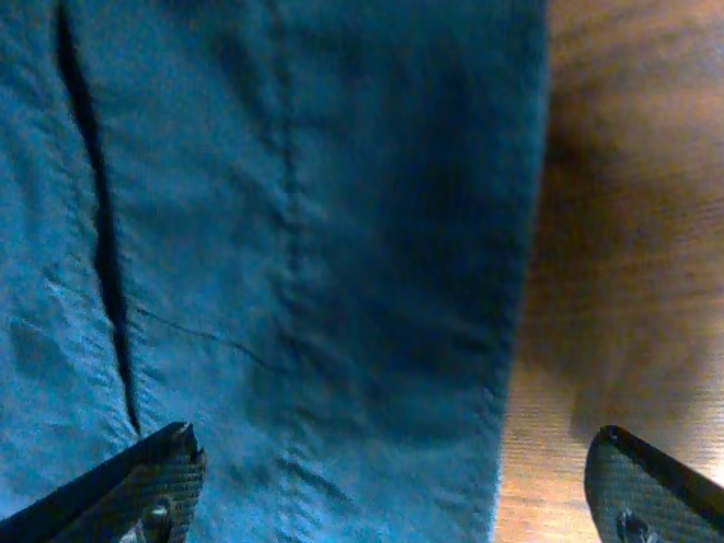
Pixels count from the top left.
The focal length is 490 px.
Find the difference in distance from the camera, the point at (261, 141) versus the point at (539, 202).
3 centimeters
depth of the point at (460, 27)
9 centimeters
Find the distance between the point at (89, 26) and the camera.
13 centimeters
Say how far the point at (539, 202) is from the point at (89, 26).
12 centimeters
